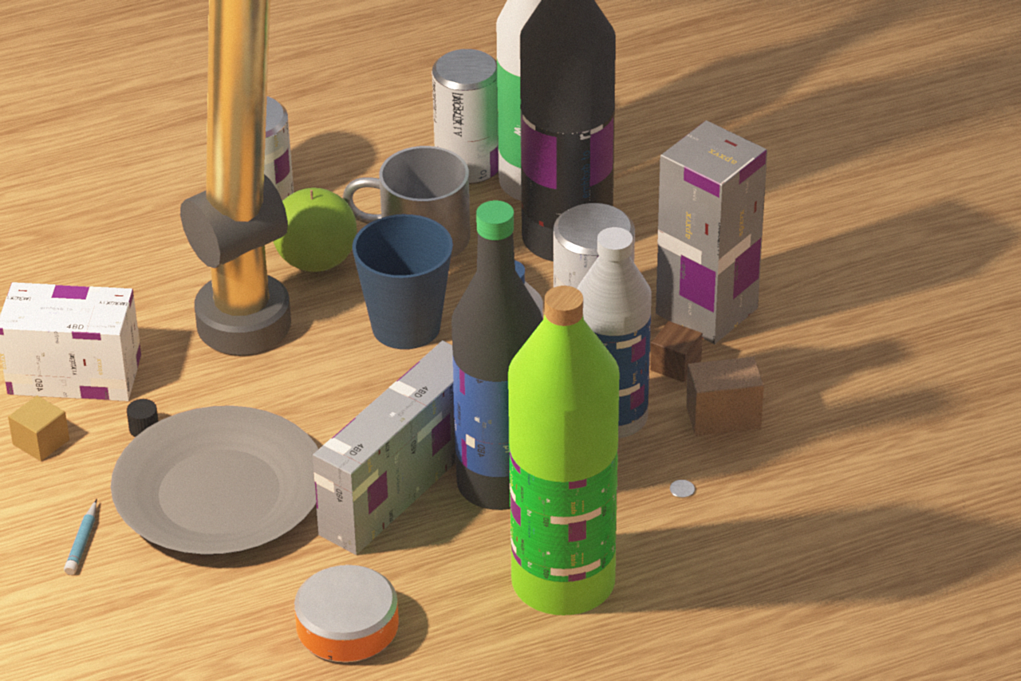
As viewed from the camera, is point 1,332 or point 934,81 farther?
point 934,81

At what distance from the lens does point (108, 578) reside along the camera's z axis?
2465 millimetres

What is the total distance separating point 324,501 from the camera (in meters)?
2.466

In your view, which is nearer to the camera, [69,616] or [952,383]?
[69,616]

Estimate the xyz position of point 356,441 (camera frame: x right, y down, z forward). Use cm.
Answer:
(-13.0, 8.5, 244.8)

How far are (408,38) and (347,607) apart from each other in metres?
0.855

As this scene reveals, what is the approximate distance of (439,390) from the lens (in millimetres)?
2496

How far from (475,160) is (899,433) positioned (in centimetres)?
52.6

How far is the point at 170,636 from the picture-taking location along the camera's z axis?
7.920 feet

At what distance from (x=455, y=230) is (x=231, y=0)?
448mm

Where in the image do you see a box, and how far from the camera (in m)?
(710, 230), 2.601 m

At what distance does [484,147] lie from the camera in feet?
9.311

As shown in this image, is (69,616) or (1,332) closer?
(69,616)

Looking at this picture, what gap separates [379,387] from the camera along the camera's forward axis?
264.3cm

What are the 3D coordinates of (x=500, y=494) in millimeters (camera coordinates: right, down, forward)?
(-9, 133, 2510)

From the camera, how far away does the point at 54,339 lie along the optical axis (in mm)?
2590

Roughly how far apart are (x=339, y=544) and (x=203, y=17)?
2.667 ft

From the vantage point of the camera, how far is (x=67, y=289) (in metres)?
2.626

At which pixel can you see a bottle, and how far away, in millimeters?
[621,322], 2500 millimeters
